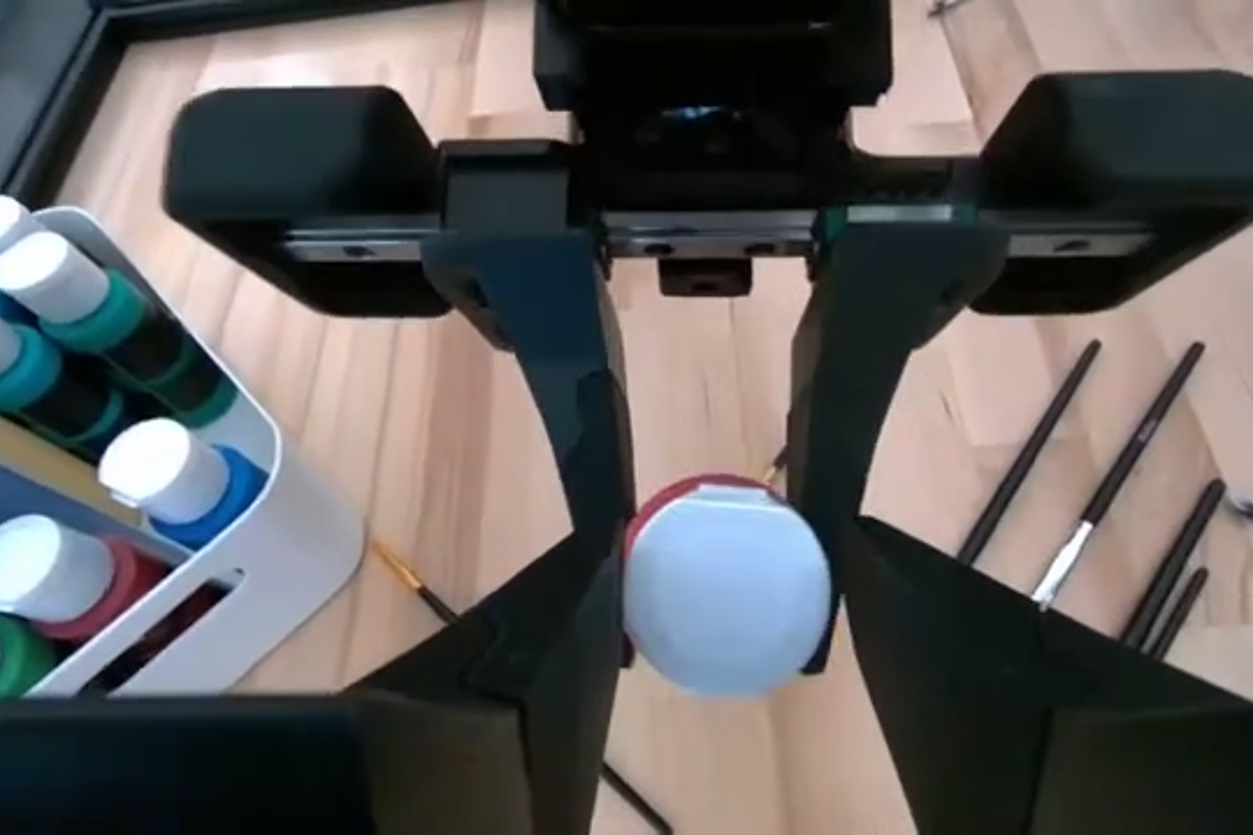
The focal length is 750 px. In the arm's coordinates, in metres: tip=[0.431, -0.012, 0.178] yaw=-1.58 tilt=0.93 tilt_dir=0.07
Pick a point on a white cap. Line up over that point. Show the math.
White cap: pixel (165, 474)
Where the gripper would land: (739, 555)
Gap right in the image ≈ -0.166 m
Gap up in the image ≈ 0.062 m
Image right, in the arm's axes = (cos(yaw), sin(yaw)) = (cos(-1.58), sin(-1.58)) = (-0.009, -1.000)
Image up, in the arm's axes = (-sin(yaw), cos(yaw)) = (1.000, -0.009)
Move = gap right * image right + gap up * image up = -0.166 * (-0.009, -1.000) + 0.062 * (1.000, -0.009) = (0.063, 0.165) m
Target = tip + move = (0.431, -0.012) + (0.063, 0.165) = (0.494, 0.153) m
Length of the move = sqrt(0.063^2 + 0.165^2) = 0.177 m
Lined up already (within 0.02 m)? 0.177 >= 0.02, so no
